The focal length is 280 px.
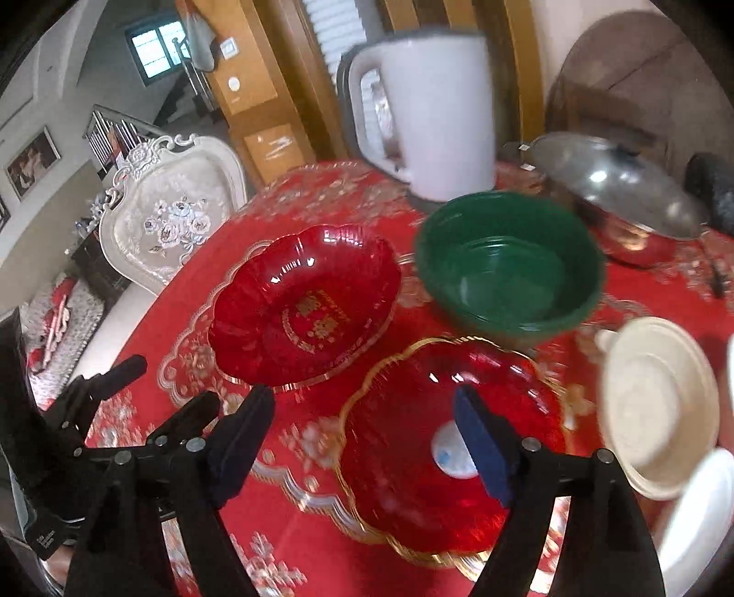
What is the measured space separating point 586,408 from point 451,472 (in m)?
0.123

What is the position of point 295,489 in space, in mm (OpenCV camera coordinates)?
(-55, 143, 192)

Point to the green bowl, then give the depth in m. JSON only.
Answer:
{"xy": [509, 264], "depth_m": 0.276}

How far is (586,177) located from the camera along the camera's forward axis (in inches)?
11.10

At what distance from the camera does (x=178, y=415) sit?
115mm

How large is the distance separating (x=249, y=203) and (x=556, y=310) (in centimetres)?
60.8

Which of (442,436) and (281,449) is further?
(281,449)

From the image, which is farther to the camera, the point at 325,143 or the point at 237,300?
the point at 325,143

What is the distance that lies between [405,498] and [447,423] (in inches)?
2.58

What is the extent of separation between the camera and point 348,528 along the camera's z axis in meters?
0.164

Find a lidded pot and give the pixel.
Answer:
(620,198)

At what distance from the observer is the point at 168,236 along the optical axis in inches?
26.33

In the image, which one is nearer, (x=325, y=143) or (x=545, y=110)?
(x=545, y=110)

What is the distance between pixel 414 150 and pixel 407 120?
0.141 feet

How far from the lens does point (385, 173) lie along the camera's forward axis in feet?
1.125

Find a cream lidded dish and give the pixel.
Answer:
[661,409]

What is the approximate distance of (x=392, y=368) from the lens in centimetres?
21.3

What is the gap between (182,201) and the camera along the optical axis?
64.9 cm

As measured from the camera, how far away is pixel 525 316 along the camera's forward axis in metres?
0.235

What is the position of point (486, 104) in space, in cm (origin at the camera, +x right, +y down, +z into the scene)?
(14.4, -24.3, 24.3)
